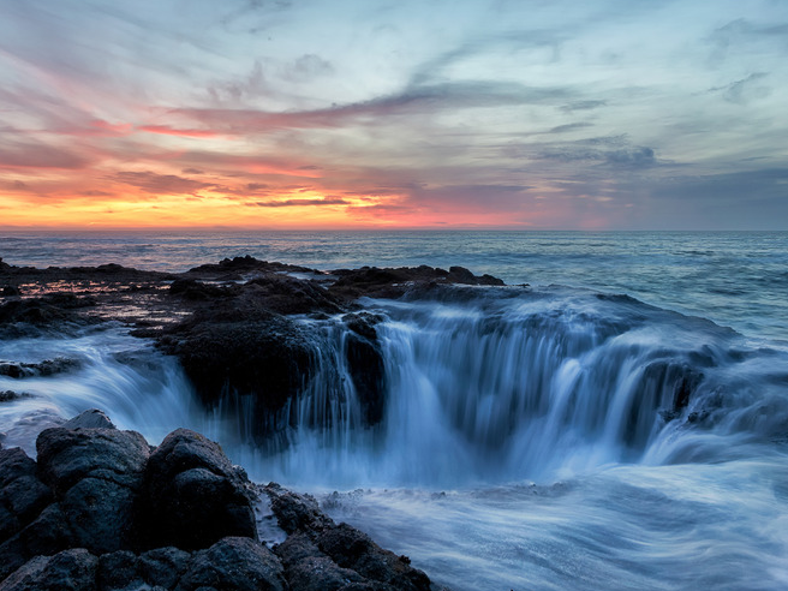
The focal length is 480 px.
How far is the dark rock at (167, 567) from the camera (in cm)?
268.4
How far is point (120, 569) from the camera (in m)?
2.607
